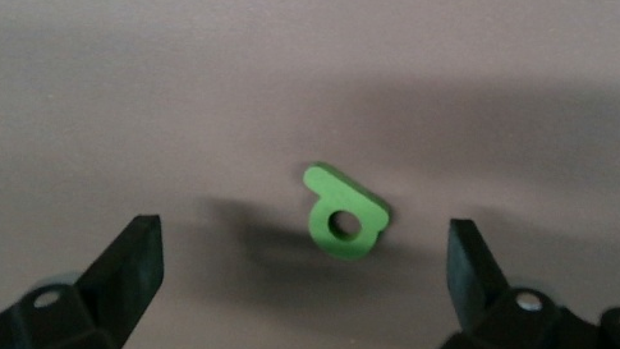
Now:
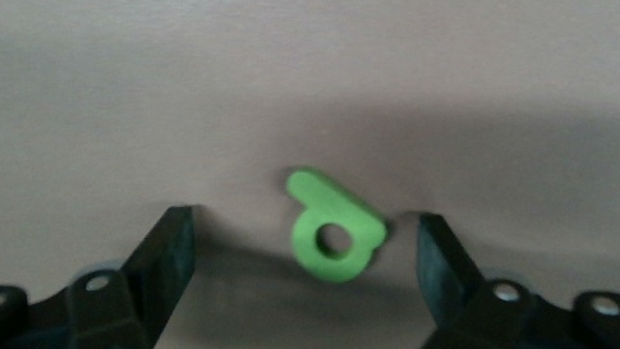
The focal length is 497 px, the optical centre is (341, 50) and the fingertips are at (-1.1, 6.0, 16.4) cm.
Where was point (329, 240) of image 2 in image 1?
[340, 224]
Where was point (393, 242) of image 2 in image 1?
[397, 225]
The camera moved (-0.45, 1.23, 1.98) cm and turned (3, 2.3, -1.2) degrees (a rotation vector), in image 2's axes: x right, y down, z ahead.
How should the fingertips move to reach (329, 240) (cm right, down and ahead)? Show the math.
In image 1: (340, 224)
Lens distortion: small
Without the rotation = (340, 224) rotated by (-3, -2.3, 1.2) degrees = (316, 254)
Disparity in y = 254 - 240 = 14 px
Pixels from centre = 254 - 50 = 204 px
Depth = (focal length * move down - pixels from centre * move ahead) / disparity = (497 * 1.23 - 204 * 1.98) / 14 = (611.31 - 403.92) / 14 = 207.39 / 14 = 14.8 cm
Right of the camera = (x - centre x) * depth / focal length = (329 - 341) * 14.8 / 497 = -0.4 cm
Down from the camera = (y - centre y) * depth / focal length = (240 - 50) * 14.8 / 497 = 5.7 cm
From the fingertips = (right, down, depth) - fingertips = (-0.4, 5.7, 14.8) - (-1.1, 6.0, 16.4) = (0.7, -0.3, -1.6) cm
Would closing now pinch that exact spot? yes
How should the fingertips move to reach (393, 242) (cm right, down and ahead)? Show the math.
In image 1: (397, 225)
Lens distortion: small
Without the rotation = (397, 225) rotated by (-3, -2.3, 1.2) degrees = (374, 255)
Disparity in x = 374 - 393 = -19 px
Pixels from centre = 374 - 341 = 33 px
Depth = (focal length * move right - pixels from centre * move ahead) / disparity = (497 * (-0.45) - 33 * 1.98) / (-19) = (-223.65 - 65.34) / (-19) = -288.99 / (-19) = 15.2 cm
Right of the camera = (x - centre x) * depth / focal length = (393 - 341) * 15.2 / 497 = 1.6 cm
Down from the camera = (y - centre y) * depth / focal length = (242 - 50) * 15.2 / 497 = 5.9 cm
From the fingertips = (right, down, depth) - fingertips = (1.6, 5.9, 15.2) - (-1.1, 6.0, 16.4) = (2.7, -0.1, -1.2) cm
Would closing now pinch that exact spot? maybe
